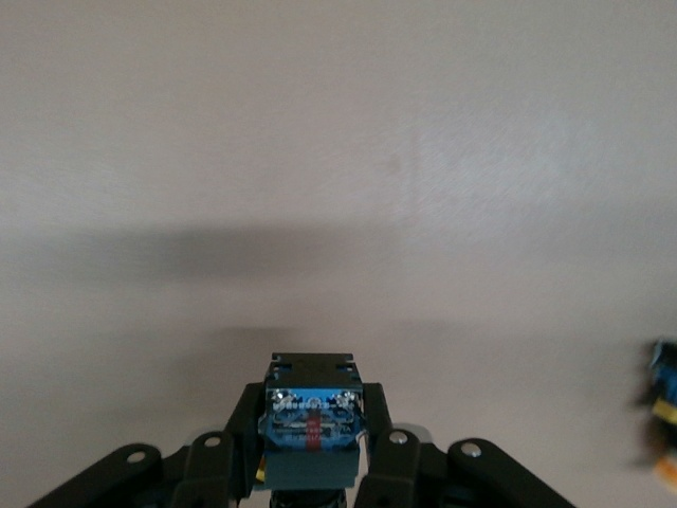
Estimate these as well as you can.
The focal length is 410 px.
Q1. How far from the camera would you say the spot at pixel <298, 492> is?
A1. It's about 140 mm away.

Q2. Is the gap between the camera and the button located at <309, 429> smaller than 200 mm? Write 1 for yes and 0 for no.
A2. 1

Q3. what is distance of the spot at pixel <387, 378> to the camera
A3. It's about 230 mm away.

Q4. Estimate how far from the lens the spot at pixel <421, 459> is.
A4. It's about 111 mm away.

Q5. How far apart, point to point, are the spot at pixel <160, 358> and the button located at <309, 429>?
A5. Estimated: 133 mm.

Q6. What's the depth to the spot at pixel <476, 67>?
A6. That's 212 mm.

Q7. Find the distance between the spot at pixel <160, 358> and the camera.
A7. Maybe 229 mm.

